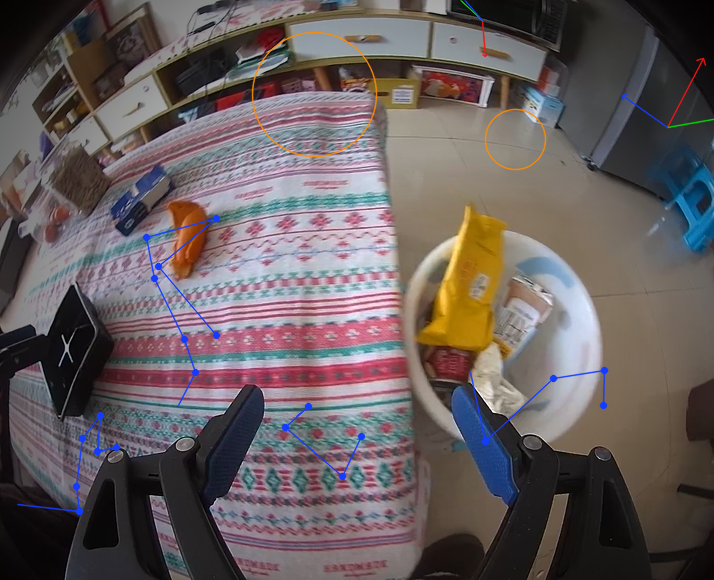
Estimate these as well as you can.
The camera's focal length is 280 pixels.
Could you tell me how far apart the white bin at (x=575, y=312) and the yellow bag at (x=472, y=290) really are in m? 0.113 m
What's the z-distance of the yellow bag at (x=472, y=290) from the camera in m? 0.213 m
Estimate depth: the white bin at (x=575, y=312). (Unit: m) 0.201 m
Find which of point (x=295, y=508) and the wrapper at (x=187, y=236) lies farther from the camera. the wrapper at (x=187, y=236)
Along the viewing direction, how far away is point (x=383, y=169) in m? 0.245 m
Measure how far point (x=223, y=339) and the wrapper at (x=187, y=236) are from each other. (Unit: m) 0.102 m
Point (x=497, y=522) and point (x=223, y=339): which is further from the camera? point (x=497, y=522)
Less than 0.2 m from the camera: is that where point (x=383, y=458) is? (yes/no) yes
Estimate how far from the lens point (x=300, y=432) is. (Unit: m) 0.156 m
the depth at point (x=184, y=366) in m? 0.172 m
